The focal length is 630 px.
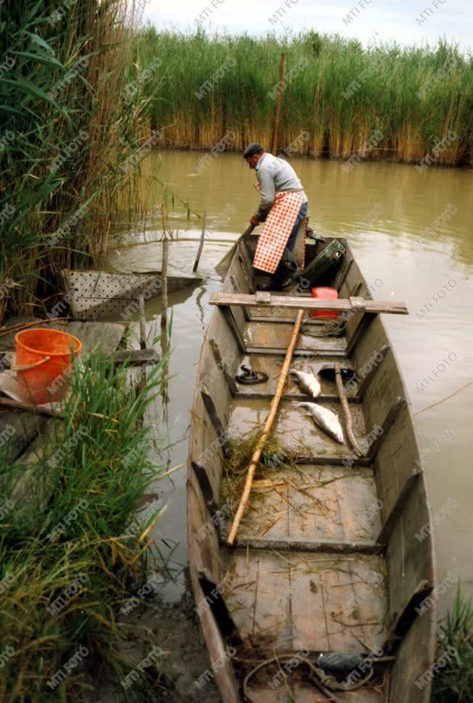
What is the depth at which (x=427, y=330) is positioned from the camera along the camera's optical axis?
6.85 m

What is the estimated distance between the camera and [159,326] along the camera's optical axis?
668 cm

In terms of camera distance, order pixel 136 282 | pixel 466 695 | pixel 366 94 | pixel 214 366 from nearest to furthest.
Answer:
pixel 466 695 < pixel 214 366 < pixel 136 282 < pixel 366 94

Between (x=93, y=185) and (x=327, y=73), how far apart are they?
10.7m

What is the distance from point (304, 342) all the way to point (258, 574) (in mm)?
3032

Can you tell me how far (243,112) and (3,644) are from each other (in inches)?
580

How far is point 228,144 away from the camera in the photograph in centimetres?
1631

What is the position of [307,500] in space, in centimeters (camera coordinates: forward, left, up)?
(364, -41, -86)

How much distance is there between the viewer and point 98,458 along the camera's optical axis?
3.01 m

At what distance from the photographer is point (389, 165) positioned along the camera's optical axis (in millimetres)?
16359

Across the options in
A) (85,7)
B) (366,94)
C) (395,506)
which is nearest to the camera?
(395,506)

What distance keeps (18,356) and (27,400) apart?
291mm

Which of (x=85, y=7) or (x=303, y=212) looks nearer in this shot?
(x=85, y=7)

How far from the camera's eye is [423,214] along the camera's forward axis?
12.2 metres

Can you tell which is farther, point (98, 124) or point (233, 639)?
point (98, 124)

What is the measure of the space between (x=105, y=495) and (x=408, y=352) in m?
4.16

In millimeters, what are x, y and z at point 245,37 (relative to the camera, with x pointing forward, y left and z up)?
(16359, -235, 8152)

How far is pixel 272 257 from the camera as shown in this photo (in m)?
7.11

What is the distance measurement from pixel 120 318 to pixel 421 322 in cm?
332

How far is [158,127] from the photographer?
1606cm

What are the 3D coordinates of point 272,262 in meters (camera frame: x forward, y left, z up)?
(7.12, -0.41, 1.01)

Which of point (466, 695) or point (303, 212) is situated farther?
point (303, 212)

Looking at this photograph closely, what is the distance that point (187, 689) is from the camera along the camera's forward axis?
105 inches
